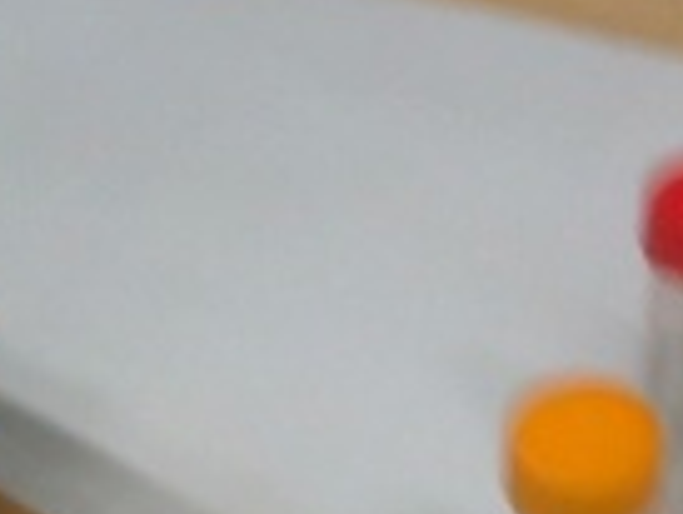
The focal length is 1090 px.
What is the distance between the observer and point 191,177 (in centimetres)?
41.3

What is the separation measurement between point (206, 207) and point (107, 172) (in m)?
0.050

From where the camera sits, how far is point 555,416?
0.144 metres

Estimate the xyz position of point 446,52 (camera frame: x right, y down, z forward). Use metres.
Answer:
(0.044, -0.084, 0.464)

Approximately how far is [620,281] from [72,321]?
177 millimetres

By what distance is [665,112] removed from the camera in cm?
41.2

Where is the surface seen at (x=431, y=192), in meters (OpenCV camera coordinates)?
(0.032, -0.022, 0.390)

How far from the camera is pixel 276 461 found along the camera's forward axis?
0.300 metres

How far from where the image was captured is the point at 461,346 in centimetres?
32.7

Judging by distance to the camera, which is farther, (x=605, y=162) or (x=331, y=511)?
(x=605, y=162)

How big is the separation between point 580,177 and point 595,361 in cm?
9.2

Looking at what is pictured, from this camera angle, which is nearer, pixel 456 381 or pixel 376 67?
pixel 456 381

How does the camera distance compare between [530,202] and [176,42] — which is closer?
[530,202]

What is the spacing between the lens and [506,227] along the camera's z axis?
369 mm

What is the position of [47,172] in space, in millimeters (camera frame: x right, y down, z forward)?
(-114, -32, 426)

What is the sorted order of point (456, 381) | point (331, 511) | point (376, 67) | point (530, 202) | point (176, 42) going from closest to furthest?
1. point (331, 511)
2. point (456, 381)
3. point (530, 202)
4. point (376, 67)
5. point (176, 42)

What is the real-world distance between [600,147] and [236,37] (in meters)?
0.178

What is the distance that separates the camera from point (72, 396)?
329mm

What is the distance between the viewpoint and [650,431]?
0.141 meters

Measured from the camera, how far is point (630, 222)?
365mm

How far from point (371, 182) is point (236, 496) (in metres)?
0.145

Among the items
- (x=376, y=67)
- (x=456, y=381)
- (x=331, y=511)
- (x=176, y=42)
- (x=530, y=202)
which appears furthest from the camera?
(x=176, y=42)

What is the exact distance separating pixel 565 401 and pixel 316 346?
0.193m
